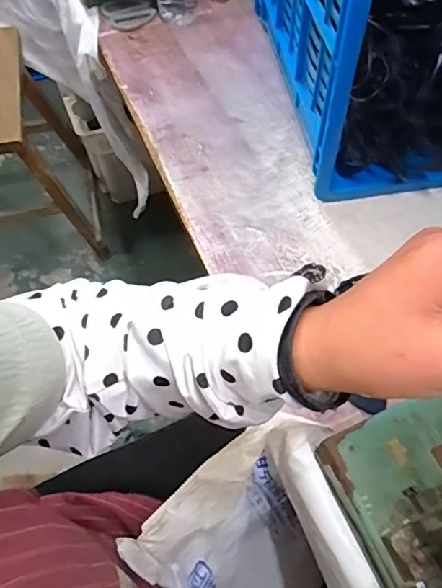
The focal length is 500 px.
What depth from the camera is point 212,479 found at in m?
0.42

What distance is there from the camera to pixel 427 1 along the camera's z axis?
0.51 m

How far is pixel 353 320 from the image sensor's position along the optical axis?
7.91 inches

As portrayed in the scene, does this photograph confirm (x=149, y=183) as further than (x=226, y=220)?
Yes

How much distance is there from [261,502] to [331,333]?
0.40 m

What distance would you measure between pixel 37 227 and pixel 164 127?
2.504ft

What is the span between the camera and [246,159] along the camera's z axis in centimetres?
61.9

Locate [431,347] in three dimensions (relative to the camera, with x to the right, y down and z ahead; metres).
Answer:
(0.077, 0.019, 0.180)

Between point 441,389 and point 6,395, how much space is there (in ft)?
0.71

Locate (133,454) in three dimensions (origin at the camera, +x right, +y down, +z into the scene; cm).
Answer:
(-9.5, 17.4, 56.4)

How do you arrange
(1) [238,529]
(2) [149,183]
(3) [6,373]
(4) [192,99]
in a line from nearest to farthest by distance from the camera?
(3) [6,373] < (1) [238,529] < (4) [192,99] < (2) [149,183]

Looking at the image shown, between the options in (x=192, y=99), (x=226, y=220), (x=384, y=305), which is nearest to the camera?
(x=384, y=305)

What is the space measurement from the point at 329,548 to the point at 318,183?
1.172 ft

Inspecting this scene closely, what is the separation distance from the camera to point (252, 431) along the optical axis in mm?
425

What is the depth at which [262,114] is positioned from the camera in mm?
658

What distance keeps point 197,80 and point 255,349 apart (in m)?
0.58

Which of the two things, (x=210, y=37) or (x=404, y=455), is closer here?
(x=404, y=455)

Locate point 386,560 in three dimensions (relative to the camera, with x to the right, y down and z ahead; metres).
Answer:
(0.119, 0.190, 0.368)

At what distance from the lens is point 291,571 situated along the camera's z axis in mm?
655

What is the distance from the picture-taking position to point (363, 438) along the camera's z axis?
1.336 feet

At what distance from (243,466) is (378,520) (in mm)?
111

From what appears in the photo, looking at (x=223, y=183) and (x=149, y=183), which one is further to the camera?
(x=149, y=183)

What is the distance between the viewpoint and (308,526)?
443 mm
